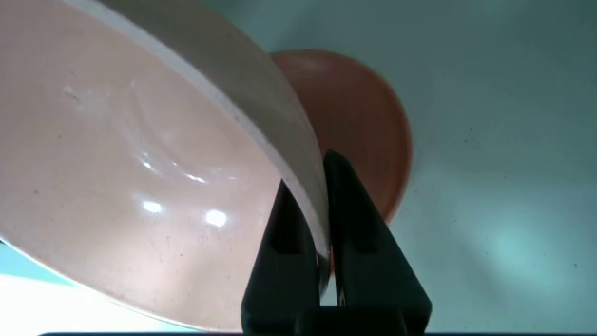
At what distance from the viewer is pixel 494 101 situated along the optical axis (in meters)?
0.154

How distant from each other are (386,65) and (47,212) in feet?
0.642

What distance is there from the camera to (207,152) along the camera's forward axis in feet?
0.499

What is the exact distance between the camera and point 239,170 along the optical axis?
0.491ft

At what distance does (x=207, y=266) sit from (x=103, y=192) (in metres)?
0.066

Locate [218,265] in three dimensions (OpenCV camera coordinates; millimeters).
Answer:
(-40, 49, 155)

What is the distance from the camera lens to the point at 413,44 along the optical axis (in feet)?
0.591

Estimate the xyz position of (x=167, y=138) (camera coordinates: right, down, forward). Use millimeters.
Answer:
(-63, -14, 149)

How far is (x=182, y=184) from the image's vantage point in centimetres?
16.0

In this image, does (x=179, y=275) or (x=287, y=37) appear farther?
(x=287, y=37)

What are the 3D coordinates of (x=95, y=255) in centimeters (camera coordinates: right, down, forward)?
(-10.5, 4.5, 15.8)

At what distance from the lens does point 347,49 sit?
20.2 centimetres

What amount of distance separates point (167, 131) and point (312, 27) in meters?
0.131

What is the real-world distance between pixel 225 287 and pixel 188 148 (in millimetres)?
71

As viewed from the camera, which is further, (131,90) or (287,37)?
(287,37)

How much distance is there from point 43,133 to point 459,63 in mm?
207

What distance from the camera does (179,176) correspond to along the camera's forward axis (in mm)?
158

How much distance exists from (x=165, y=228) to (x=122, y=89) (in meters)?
0.073

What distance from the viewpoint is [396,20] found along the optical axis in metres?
0.192

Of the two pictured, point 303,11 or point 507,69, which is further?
point 303,11

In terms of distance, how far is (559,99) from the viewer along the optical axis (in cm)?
14.0
